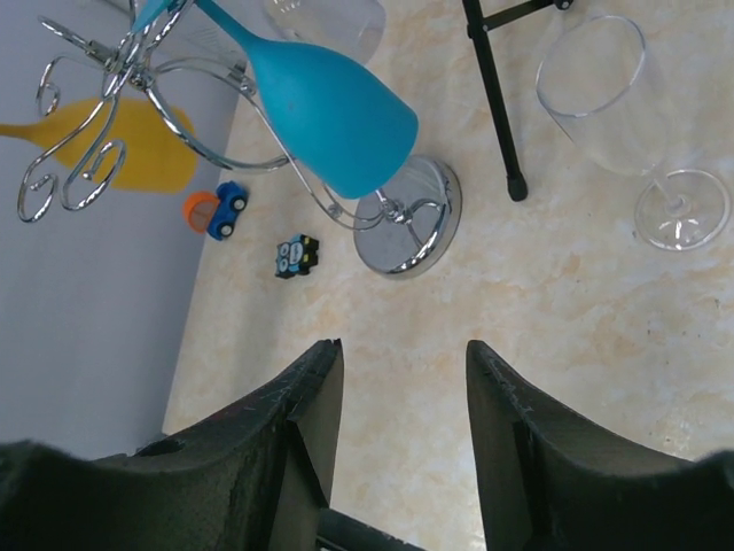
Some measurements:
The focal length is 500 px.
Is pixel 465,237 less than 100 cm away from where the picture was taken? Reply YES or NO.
YES.

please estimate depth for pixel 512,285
About 46.4 cm from the camera.

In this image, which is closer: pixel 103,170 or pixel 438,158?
Pixel 103,170 is closer to the camera.

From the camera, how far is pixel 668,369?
35.3 cm.

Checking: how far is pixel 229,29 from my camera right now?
Maybe 30.0 cm.

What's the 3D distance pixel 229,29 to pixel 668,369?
Just about 38.0 cm.

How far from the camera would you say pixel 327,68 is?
Close to 31.7 cm.

